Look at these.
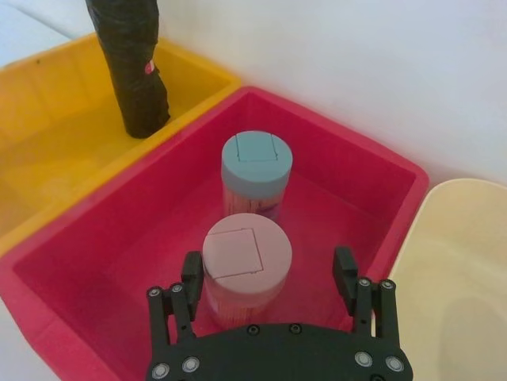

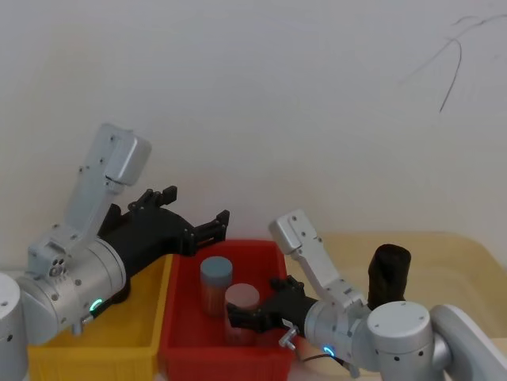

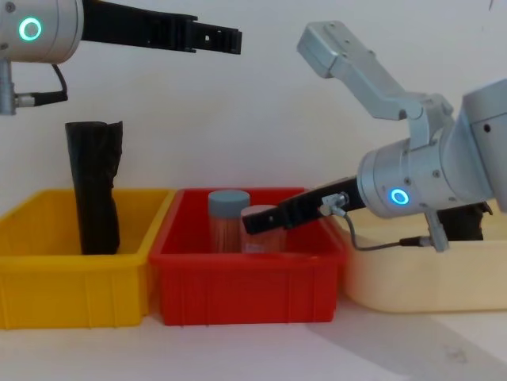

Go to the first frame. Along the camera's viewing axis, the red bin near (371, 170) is 255 mm out.
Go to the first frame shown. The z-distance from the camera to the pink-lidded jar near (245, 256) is 169 mm.
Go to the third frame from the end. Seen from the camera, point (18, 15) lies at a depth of 436 mm.
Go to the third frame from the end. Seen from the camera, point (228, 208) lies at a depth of 235 mm.
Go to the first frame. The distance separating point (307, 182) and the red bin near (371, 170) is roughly 64 mm.
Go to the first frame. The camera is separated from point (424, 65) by 219 mm.
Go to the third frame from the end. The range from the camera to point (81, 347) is 144 mm.
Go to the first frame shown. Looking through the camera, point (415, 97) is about 236 mm away.
